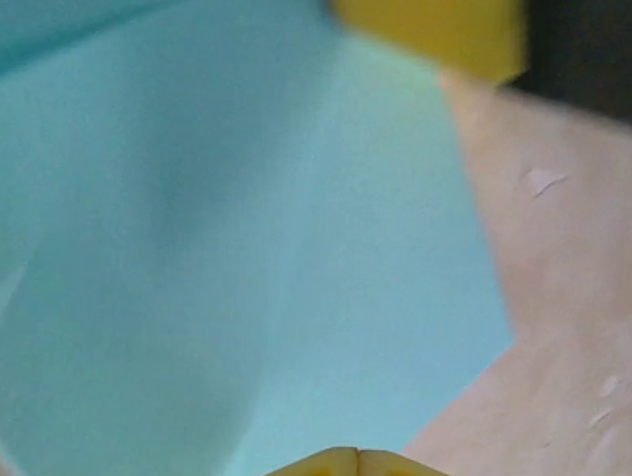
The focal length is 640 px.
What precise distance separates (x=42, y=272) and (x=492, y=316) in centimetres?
9.7

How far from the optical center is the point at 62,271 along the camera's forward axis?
0.091m

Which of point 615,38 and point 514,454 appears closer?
point 615,38

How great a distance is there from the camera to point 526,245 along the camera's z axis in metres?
0.149

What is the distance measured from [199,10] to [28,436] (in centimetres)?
6.6

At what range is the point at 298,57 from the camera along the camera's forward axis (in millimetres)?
108

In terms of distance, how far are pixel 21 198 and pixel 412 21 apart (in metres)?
0.060

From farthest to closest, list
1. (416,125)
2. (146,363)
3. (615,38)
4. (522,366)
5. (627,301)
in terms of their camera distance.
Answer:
(627,301) → (522,366) → (416,125) → (146,363) → (615,38)

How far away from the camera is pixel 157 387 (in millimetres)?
101

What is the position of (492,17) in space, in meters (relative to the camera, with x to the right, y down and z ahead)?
(0.023, -0.029, 0.082)

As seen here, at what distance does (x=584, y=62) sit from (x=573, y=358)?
0.108 meters

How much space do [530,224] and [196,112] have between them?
0.088m

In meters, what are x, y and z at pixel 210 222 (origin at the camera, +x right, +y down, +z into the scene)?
(-0.017, -0.002, 0.103)

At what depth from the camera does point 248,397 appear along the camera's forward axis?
11.0cm

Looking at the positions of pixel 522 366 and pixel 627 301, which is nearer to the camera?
pixel 522 366

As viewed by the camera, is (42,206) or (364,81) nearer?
(42,206)

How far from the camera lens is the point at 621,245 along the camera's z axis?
17.4 centimetres

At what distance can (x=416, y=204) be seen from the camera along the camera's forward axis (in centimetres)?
12.8

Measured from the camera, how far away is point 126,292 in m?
0.096

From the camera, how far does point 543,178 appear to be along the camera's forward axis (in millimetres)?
150

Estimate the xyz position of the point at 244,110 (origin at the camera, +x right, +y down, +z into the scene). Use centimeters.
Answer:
(-1.1, -2.0, 10.4)

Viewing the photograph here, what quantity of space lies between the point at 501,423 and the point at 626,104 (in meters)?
0.095

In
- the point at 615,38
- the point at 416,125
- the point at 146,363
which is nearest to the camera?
the point at 615,38
